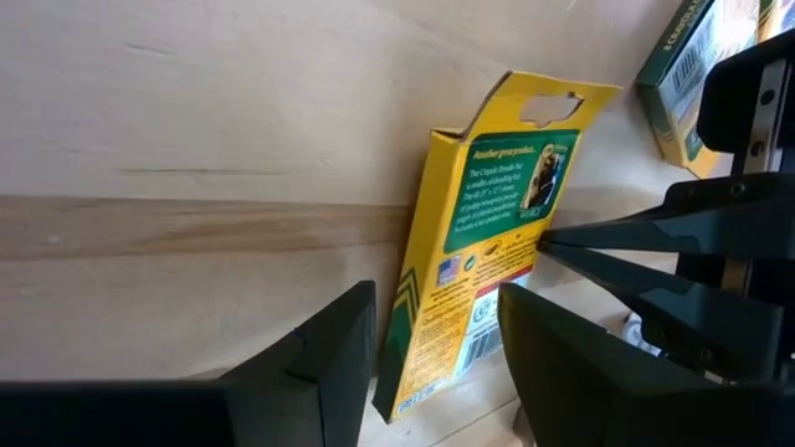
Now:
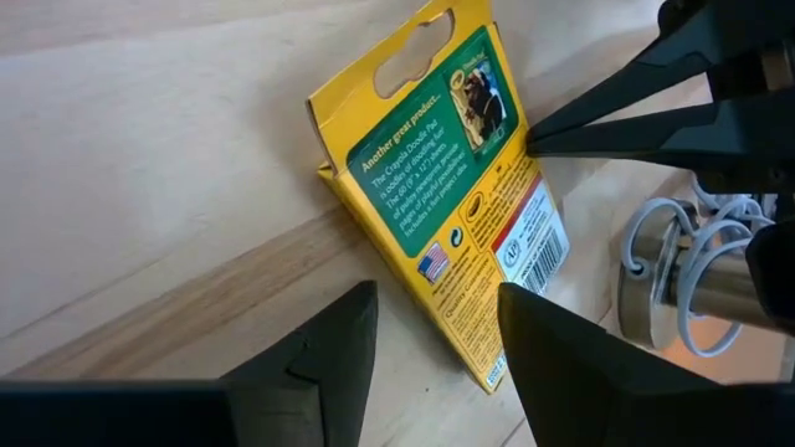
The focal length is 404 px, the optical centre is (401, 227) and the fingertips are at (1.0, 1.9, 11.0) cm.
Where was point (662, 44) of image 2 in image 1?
[674, 219]
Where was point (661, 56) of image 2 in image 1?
[670, 228]
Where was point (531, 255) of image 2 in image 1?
[489, 324]
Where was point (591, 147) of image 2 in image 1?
[586, 267]
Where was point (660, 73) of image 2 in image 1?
[660, 239]
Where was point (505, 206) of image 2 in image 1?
[502, 268]
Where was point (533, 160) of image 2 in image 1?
[535, 252]
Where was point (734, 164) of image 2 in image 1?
[674, 329]
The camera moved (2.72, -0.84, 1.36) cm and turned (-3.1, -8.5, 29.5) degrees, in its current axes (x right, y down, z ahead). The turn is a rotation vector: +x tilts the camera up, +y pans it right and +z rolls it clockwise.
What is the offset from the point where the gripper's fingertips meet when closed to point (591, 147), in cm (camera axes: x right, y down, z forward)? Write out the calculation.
In image 1: (586, 267)
Lens distortion: small
With the camera's turn undone = (586, 267) rotated by (3.1, 8.5, -29.5) degrees = (652, 128)
Disparity in x = 652 − 591 = 61 px
Pixels from centre = 652 − 401 = 251 px
Depth = (focal length × move right − pixels from centre × move ahead) ÷ disparity = (404 × 2.72 − 251 × 1.36) ÷ 61 = (1098.88 − 341.36) ÷ 61 = 757.52 ÷ 61 = 12.4 cm
Right of the camera = (x − centre x) × depth ÷ focal length = (591 − 401) × 12.4 ÷ 404 = 5.8 cm
Down from the camera = (y − centre y) × depth ÷ focal length = (147 − 227) × 12.4 ÷ 404 = -2.5 cm
From the fingertips = (right, down, depth) − fingertips = (5.8, -2.5, 12.4) − (1.0, 1.9, 11.0) = (4.8, -4.4, 1.4) cm
Is that point where the fingertips would close? no
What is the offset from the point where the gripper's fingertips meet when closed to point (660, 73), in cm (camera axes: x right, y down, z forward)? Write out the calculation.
In image 1: (660, 239)
Lens distortion: small
With the camera's turn undone = (660, 239) rotated by (3.1, 8.5, -29.5) degrees = (716, 57)
Disparity in x = 716 − 660 = 56 px
Pixels from centre = 716 − 401 = 315 px
Depth = (focal length × move right − pixels from centre × move ahead) ÷ disparity = (404 × 2.72 − 315 × 1.36) ÷ 56 = (1098.88 − 428.4) ÷ 56 = 670.48 ÷ 56 = 12.0 cm
Right of the camera = (x − centre x) × depth ÷ focal length = (660 − 401) × 12.0 ÷ 404 = 7.7 cm
Down from the camera = (y − centre y) × depth ÷ focal length = (73 − 227) × 12.0 ÷ 404 = -4.6 cm
From the fingertips = (right, down, depth) − fingertips = (7.7, -4.6, 12.0) − (1.0, 1.9, 11.0) = (6.7, -6.5, 1.0) cm
Is that point where the fingertips would close? no
